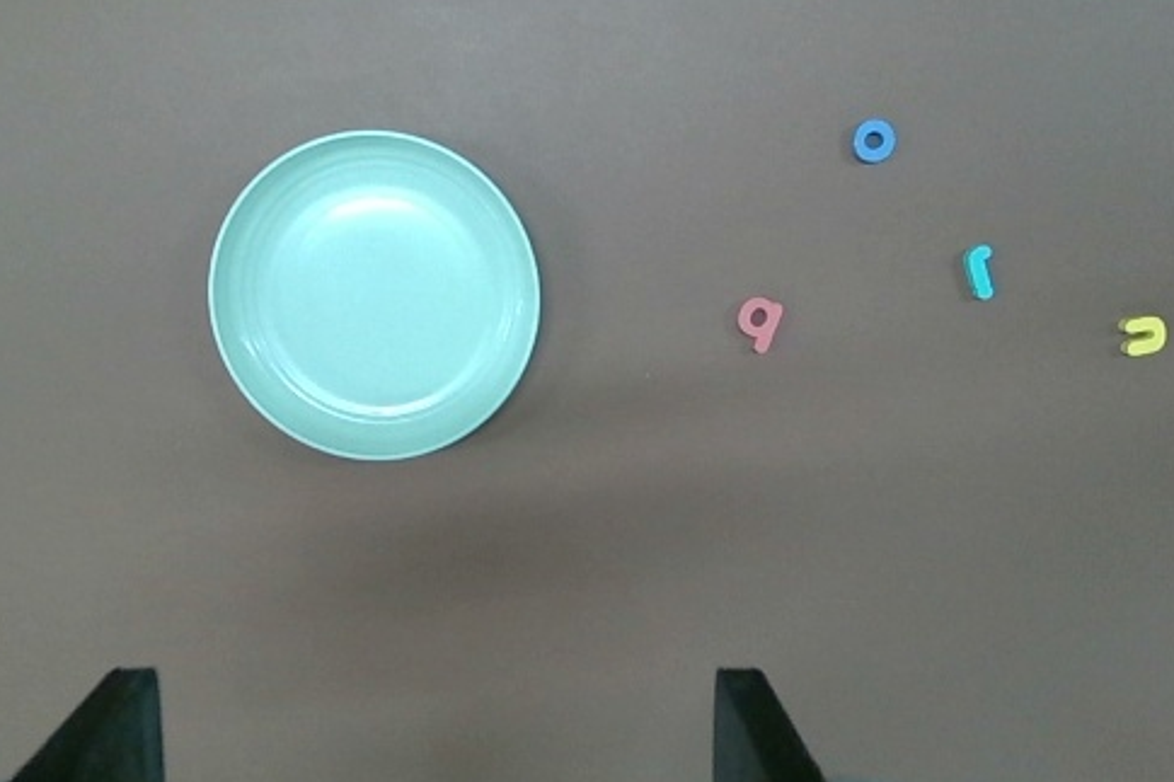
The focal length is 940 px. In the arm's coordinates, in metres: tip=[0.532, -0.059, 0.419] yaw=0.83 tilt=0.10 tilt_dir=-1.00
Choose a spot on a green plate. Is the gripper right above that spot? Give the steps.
Green plate: at (376, 279)
Going straight down, the gripper lands at: (498, 311)
Offset right in the picture ~ -0.074 m
Offset up in the picture ~ 0.020 m
Picture right, in the arm's axes = (cos(yaw), sin(yaw)) = (cos(0.83), sin(0.83)) = (0.675, 0.738)
Picture up, in the arm's axes = (-sin(yaw), cos(yaw)) = (-0.738, 0.675)
Move = offset right * picture right + offset up * picture up = -0.074 * (0.675, 0.738) + 0.020 * (-0.738, 0.675) = (-0.065, -0.041) m
Target = tip + move = (0.532, -0.059) + (-0.065, -0.041) = (0.467, -0.100) m
Length of the move = sqrt((-0.065)**2 + (-0.041)**2) = 0.077 m
Lined up (within 0.02 m)? 0.077 >= 0.02, so no
